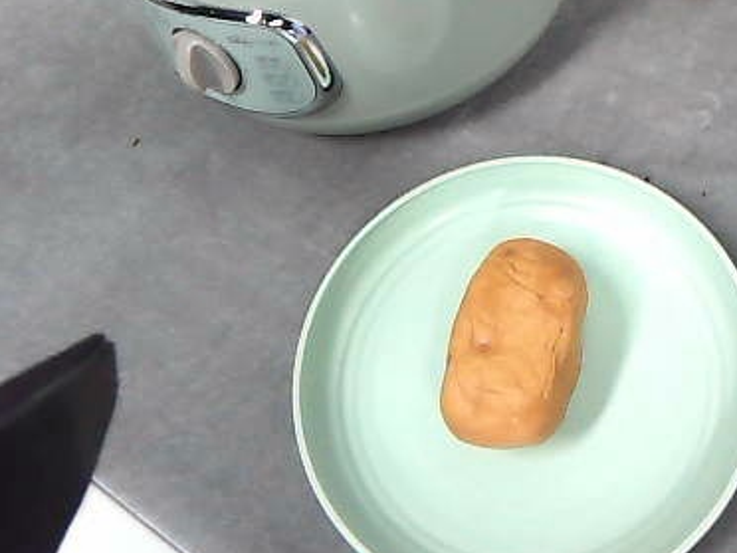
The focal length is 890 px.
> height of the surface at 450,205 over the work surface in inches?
0.7 inches
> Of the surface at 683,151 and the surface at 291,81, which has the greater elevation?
the surface at 291,81
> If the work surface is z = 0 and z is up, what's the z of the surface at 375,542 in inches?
0.6 inches
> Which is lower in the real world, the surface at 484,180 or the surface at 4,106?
the surface at 4,106
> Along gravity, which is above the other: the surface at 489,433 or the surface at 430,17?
the surface at 430,17
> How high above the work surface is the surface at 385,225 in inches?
1.0 inches
